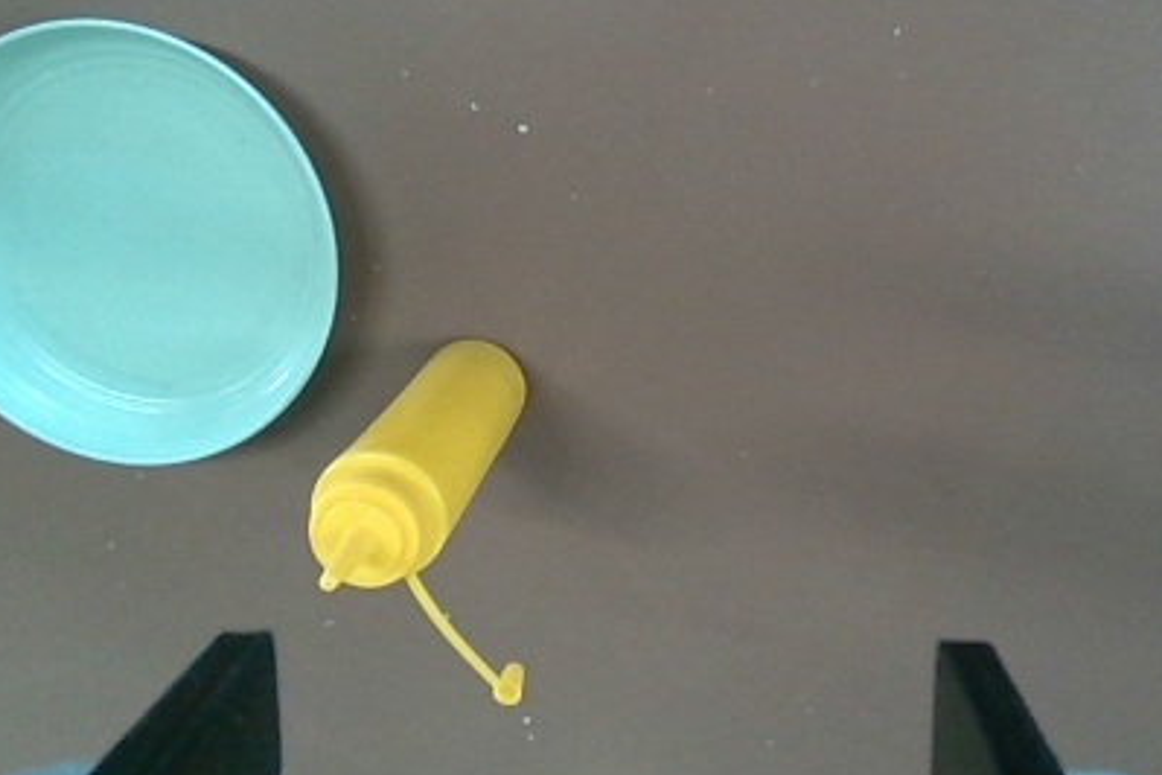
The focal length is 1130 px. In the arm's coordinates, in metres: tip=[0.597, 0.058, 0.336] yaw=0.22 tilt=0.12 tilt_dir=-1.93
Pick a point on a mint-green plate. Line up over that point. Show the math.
Mint-green plate: pixel (112, 214)
Going straight down, the gripper lands at: (708, 229)
Offset right in the image ≈ -0.267 m
Offset up in the image ≈ 0.007 m
Image right, in the arm's axes = (cos(yaw), sin(yaw)) = (cos(0.22), sin(0.22)) = (0.976, 0.218)
Image up, in the arm's axes = (-sin(yaw), cos(yaw)) = (-0.218, 0.976)
Move = offset right × image right + offset up × image up = -0.267 × (0.976, 0.218) + 0.007 × (-0.218, 0.976) = (-0.262, -0.051) m
New position = tip + move = (0.597, 0.058) + (-0.262, -0.051) = (0.335, 0.007) m
Distance to move = √((-0.262)² + (-0.051)²) = 0.267 m
Lined up before moving (within 0.02 m)? 0.267 ≥ 0.02, so no
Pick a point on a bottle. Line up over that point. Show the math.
Bottle: pixel (388, 499)
Going straight down, the gripper lands at: (708, 229)
Offset right in the image ≈ -0.101 m
Offset up in the image ≈ -0.063 m
Image right, in the arm's axes = (cos(yaw), sin(yaw)) = (cos(0.22), sin(0.22)) = (0.976, 0.218)
Image up, in the arm's axes = (-sin(yaw), cos(yaw)) = (-0.218, 0.976)
Move = offset right × image right + offset up × image up = -0.101 × (0.976, 0.218) + (-0.063) × (-0.218, 0.976) = (-0.085, -0.084) m
New position = tip + move = (0.597, 0.058) + (-0.085, -0.084) = (0.512, -0.026) m
Distance to move = √((-0.085)² + (-0.084)²) = 0.120 m
Lined up before moving (within 0.02 m)? 0.120 ≥ 0.02, so no
